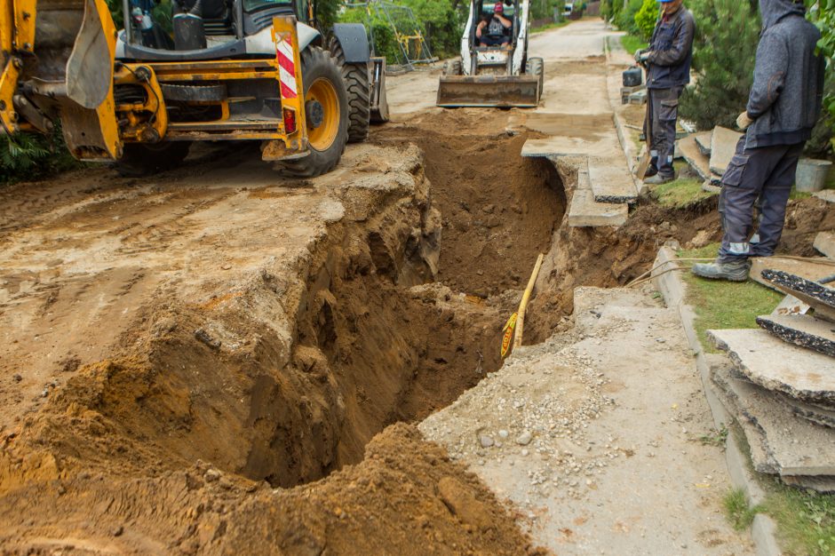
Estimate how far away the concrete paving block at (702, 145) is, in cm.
684.8
